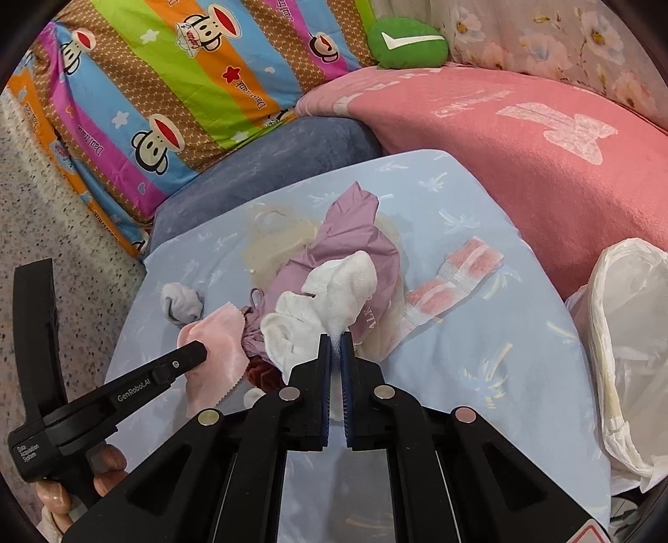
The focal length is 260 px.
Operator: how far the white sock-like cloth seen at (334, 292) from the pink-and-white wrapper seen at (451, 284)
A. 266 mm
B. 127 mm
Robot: B
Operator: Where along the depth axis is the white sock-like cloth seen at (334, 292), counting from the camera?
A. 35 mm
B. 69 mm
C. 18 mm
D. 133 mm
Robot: D
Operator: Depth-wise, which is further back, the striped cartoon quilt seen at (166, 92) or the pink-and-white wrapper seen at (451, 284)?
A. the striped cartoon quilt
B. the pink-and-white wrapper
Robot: A
